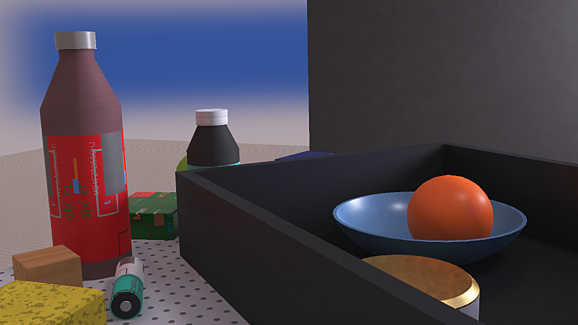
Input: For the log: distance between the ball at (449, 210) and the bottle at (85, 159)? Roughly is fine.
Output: Going straight from the ball at (449, 210) to the bottle at (85, 159) covers 0.28m.
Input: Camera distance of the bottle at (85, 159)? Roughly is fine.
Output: The distance from the camera to the bottle at (85, 159) is 0.44m.
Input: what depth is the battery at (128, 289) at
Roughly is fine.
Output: Relative to the camera, the battery at (128, 289) sits at a depth of 0.38m.
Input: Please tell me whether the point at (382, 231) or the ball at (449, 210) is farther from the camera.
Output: Checking the point at (382, 231) against the ball at (449, 210), the farther from the camera turns out to be the point at (382, 231).
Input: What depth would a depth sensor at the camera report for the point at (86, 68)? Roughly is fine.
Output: The range from the camera to the point at (86, 68) is 0.44m.
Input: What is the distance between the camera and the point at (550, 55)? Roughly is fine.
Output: From the viewpoint of this photo, the point at (550, 55) is 0.96m away.
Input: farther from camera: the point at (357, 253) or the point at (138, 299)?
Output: Measured from the camera, the farther of the point at (357, 253) and the point at (138, 299) is the point at (357, 253).
